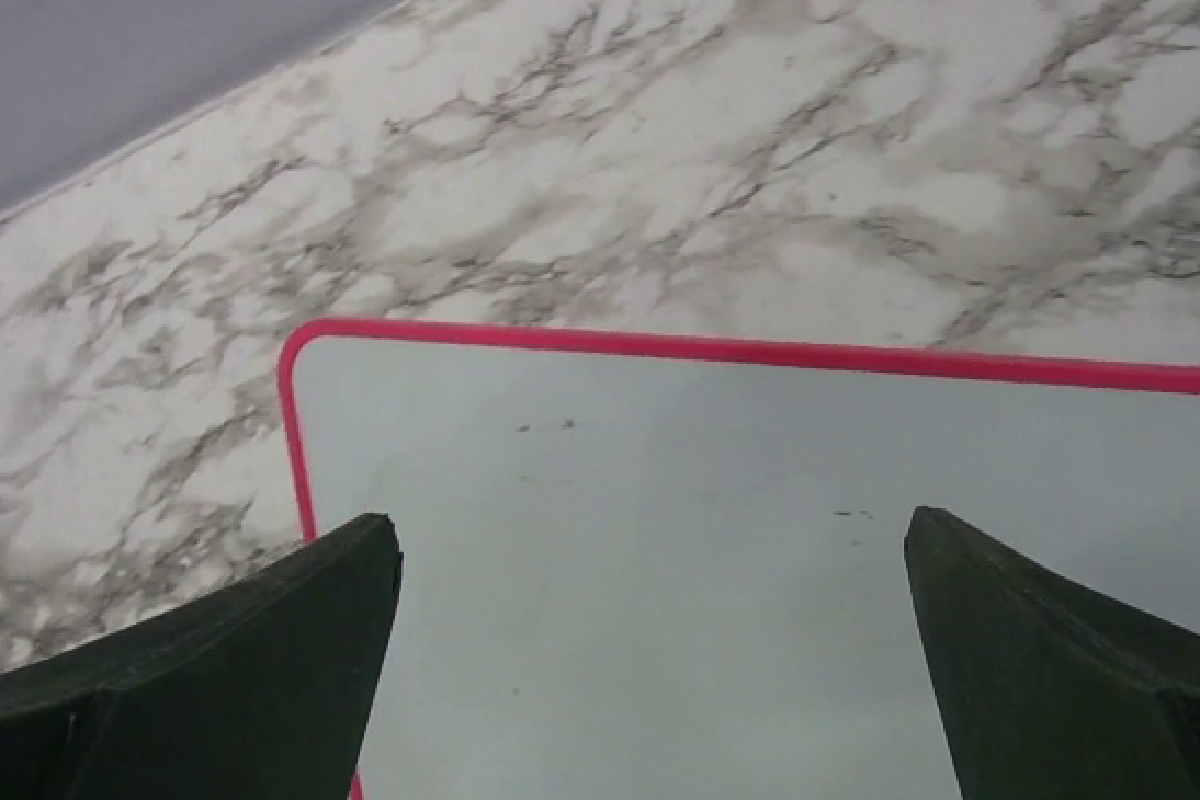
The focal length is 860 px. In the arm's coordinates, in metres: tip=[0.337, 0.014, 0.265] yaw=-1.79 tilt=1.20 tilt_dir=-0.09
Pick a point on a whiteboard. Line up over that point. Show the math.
Whiteboard: pixel (659, 726)
Spot straight below the gripper: (788, 596)
Error right in the image: about -0.052 m
Error up in the image: about -0.037 m
Image right, in the arm's axes = (cos(yaw), sin(yaw)) = (cos(-1.79), sin(-1.79)) = (-0.217, -0.976)
Image up, in the arm's axes = (-sin(yaw), cos(yaw)) = (0.976, -0.217)
Move = error right * image right + error up * image up = -0.052 * (-0.217, -0.976) + (-0.037) * (0.976, -0.217) = (-0.025, 0.059) m
Goal = tip + move = (0.337, 0.014) + (-0.025, 0.059) = (0.312, 0.073) m
Length of the move = sqrt((-0.025)^2 + 0.059^2) = 0.064 m
Lined up before the move (within 0.02 m)? 0.064 >= 0.02, so no
